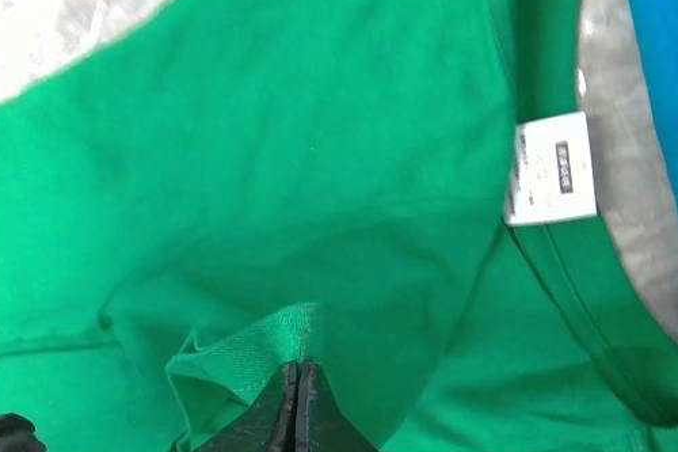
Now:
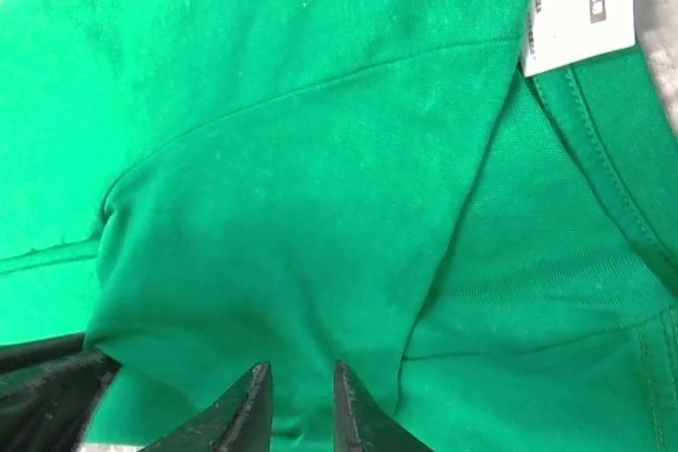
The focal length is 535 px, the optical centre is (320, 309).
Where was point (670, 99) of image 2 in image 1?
[623, 250]
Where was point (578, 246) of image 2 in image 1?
[554, 365]
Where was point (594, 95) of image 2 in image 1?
[564, 244]
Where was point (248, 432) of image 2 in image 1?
on the gripper
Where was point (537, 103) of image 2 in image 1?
[517, 248]
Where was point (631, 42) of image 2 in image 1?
[593, 210]
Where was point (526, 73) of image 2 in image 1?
[508, 224]
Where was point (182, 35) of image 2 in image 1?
[188, 158]
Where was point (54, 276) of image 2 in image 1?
[45, 363]
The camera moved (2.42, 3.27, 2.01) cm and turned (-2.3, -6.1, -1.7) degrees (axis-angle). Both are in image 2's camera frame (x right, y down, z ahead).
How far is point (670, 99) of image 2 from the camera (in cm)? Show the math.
Same point in image 1: (623, 250)
Lens distortion: small
Without the rotation = (623, 250) rotated by (2.3, 6.1, 1.7) degrees = (707, 234)
Disparity in y = 234 - 99 = 135 px
Pixels from centre = 234 - 309 = -75 px
Depth = (focal length * move down - pixels from centre * move ahead) / disparity = (535 * 3.27 - (-75) * 2.01) / 135 = (1749.45 - (-150.75)) / 135 = 1900.2 / 135 = 14.1 cm
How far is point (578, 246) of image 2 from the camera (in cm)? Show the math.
Same point in image 1: (554, 365)
Lens distortion: small
Without the rotation = (554, 365) rotated by (2.3, 6.1, 1.7) degrees = (623, 354)
Disparity in y = 354 - 246 = 108 px
Pixels from centre = 354 - 309 = 45 px
Depth = (focal length * move down - pixels from centre * move ahead) / disparity = (535 * 3.27 - 45 * 2.01) / 108 = (1749.45 - 90.45) / 108 = 1659 / 108 = 15.4 cm
